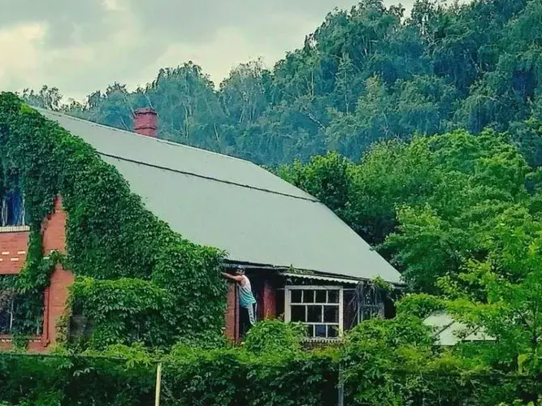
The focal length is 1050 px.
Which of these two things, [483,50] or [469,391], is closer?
[469,391]

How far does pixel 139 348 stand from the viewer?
20816mm

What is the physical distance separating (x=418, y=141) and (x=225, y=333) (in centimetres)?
1830

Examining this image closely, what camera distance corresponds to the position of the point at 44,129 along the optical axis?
28.3 metres

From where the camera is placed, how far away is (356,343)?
55.9 feet

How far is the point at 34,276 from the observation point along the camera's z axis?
27452mm

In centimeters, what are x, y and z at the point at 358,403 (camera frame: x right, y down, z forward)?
(143, 328, 1698)

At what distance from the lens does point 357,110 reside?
252ft

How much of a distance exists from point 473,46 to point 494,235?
53181 mm

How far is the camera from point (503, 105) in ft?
216

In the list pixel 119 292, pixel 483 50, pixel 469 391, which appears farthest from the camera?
pixel 483 50

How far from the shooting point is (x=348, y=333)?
19012mm

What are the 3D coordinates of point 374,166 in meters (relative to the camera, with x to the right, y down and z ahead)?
(3.97, -1.42, 40.26)

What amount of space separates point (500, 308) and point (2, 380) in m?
10.2

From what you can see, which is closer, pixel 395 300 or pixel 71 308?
pixel 71 308

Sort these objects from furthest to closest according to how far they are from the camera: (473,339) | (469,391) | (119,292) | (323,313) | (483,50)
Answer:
(483,50), (323,313), (119,292), (473,339), (469,391)

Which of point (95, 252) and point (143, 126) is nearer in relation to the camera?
point (95, 252)

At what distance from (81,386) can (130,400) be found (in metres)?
1.12

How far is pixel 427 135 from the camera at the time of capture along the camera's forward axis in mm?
70490

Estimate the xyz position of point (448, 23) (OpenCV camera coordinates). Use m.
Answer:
(13.11, -13.25, 77.38)

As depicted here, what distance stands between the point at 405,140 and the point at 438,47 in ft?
31.7

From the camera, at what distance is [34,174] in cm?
2831

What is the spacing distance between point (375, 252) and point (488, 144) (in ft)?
54.3
